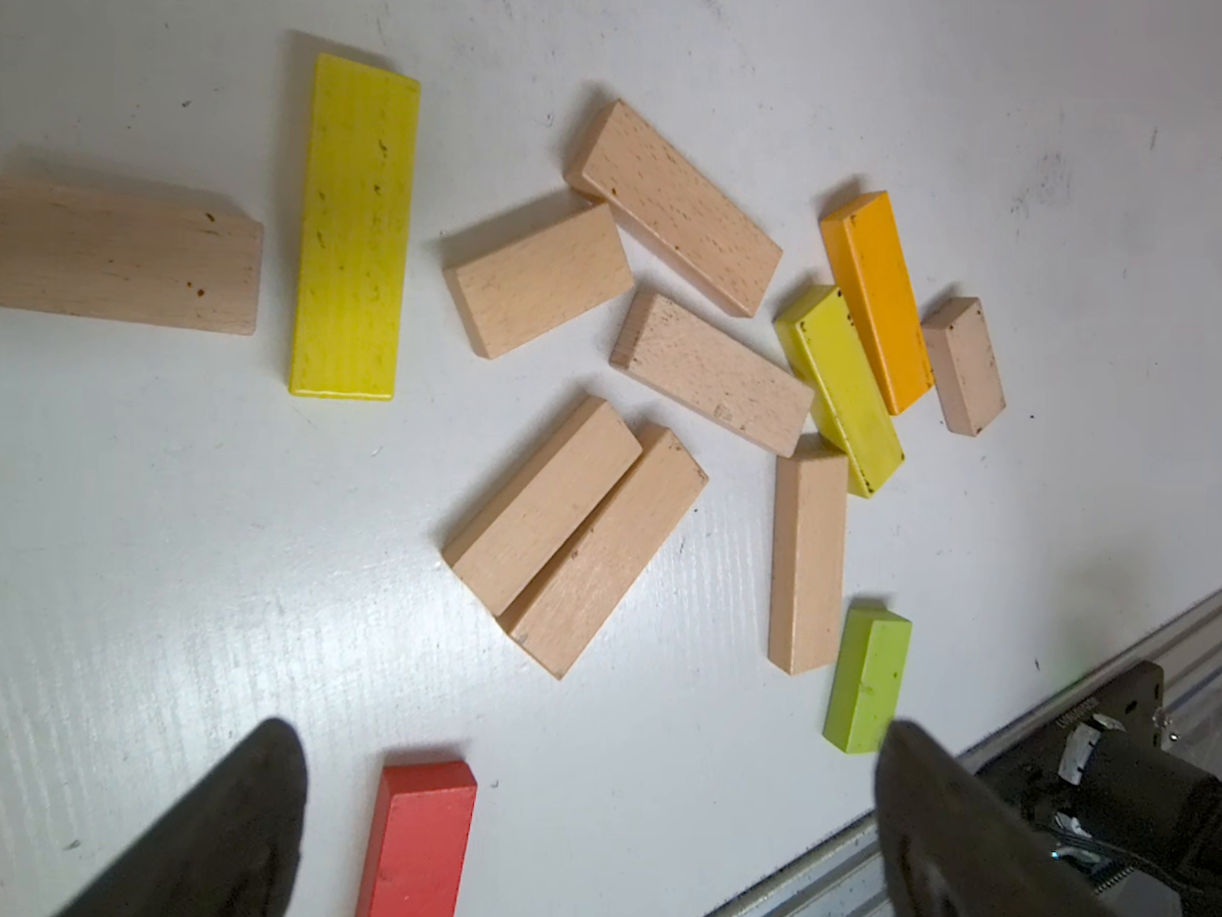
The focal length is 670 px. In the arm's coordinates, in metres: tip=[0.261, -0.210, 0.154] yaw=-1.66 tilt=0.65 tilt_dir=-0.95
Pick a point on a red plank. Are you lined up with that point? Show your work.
Red plank: pixel (425, 802)
Spot straight below the gripper: (376, 523)
Gap right in the image ≈ 0.012 m
Gap up in the image ≈ -0.084 m
Image right, in the arm's axes = (cos(yaw), sin(yaw)) = (cos(-1.66), sin(-1.66)) = (-0.089, -0.996)
Image up, in the arm's axes = (-sin(yaw), cos(yaw)) = (0.996, -0.089)
Move = gap right · image right + gap up · image up = 0.012 · (-0.089, -0.996) + (-0.084) · (0.996, -0.089) = (-0.085, -0.004) m
Target = tip + move = (0.261, -0.210) + (-0.085, -0.004) = (0.176, -0.214) m
Distance to move = √((-0.085)² + (-0.004)²) = 0.085 m
Lined up (within 0.02 m)? 0.085 ≥ 0.02, so no
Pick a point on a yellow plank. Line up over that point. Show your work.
Yellow plank: pixel (365, 100)
Spot straight below the gripper: (376, 523)
Gap right in the image ≈ -0.004 m
Gap up in the image ≈ 0.117 m
Image right, in the arm's axes = (cos(yaw), sin(yaw)) = (cos(-1.66), sin(-1.66)) = (-0.089, -0.996)
Image up, in the arm's axes = (-sin(yaw), cos(yaw)) = (0.996, -0.089)
Move = gap right · image right + gap up · image up = -0.004 · (-0.089, -0.996) + 0.117 · (0.996, -0.089) = (0.117, -0.006) m
Target = tip + move = (0.261, -0.210) + (0.117, -0.006) = (0.378, -0.216) m
Distance to move = √(0.117² + (-0.006)²) = 0.117 m
Lined up to begin with (within 0.02 m)? 0.117 ≥ 0.02, so no
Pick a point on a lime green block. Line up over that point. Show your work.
Lime green block: pixel (871, 660)
Spot straight below the gripper: (376, 523)
Gap right in the image ≈ 0.218 m
Gap up in the image ≈ -0.086 m
Image right, in the arm's axes = (cos(yaw), sin(yaw)) = (cos(-1.66), sin(-1.66)) = (-0.089, -0.996)
Image up, in the arm's axes = (-sin(yaw), cos(yaw)) = (0.996, -0.089)
Move = gap right · image right + gap up · image up = 0.218 · (-0.089, -0.996) + (-0.086) · (0.996, -0.089) = (-0.105, -0.209) m
Target = tip + move = (0.261, -0.210) + (-0.105, -0.209) = (0.156, -0.419) m
Distance to move = √((-0.105)² + (-0.209)²) = 0.234 m
Lined up to begin with (within 0.02 m)? 0.234 ≥ 0.02, so no
